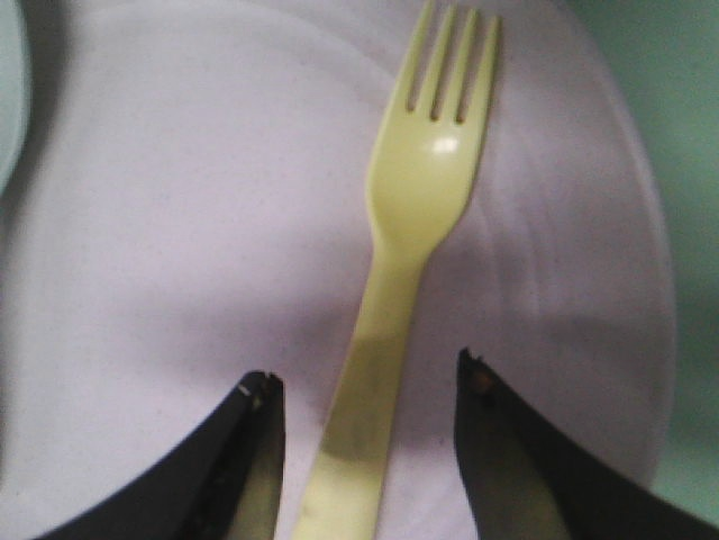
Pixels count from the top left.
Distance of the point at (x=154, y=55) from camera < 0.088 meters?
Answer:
no
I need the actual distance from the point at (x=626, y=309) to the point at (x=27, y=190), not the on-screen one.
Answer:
The distance separating the point at (x=626, y=309) and the point at (x=27, y=190) is roughly 0.157 meters.
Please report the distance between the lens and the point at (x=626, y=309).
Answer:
Looking through the camera, the point at (x=626, y=309) is about 0.140 meters away.
